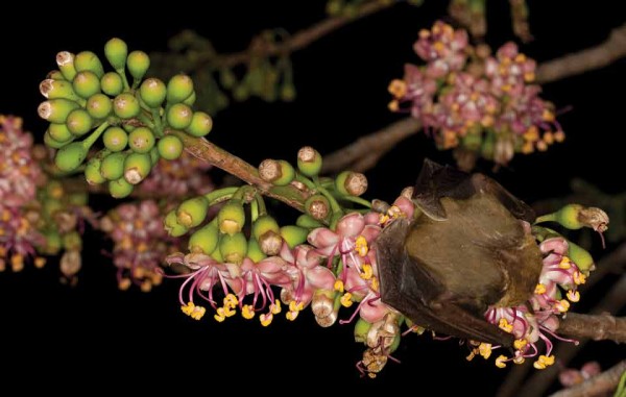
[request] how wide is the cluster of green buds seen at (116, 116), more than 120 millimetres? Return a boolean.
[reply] false
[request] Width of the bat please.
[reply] roughly 66 millimetres
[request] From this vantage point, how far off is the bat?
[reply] roughly 579 millimetres
